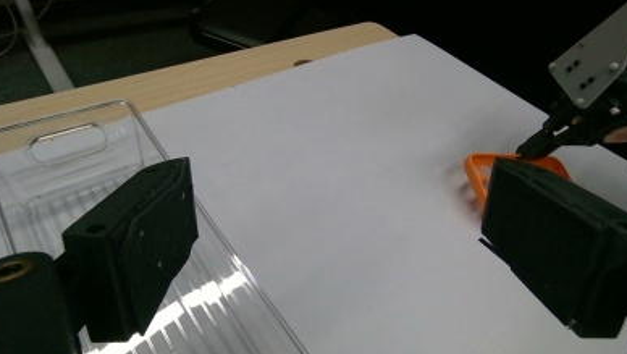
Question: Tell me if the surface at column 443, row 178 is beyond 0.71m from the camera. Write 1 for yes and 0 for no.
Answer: 0

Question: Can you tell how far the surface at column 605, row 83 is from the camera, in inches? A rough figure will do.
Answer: The surface at column 605, row 83 is at a depth of 11in.

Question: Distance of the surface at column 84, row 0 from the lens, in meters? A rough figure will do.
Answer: Looking through the camera, the surface at column 84, row 0 is about 1.72m away.

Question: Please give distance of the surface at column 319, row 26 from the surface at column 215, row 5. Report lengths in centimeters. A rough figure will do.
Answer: The real-world distance between the surface at column 319, row 26 and the surface at column 215, row 5 is approximately 31cm.

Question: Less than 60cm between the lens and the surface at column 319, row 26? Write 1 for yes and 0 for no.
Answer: 0

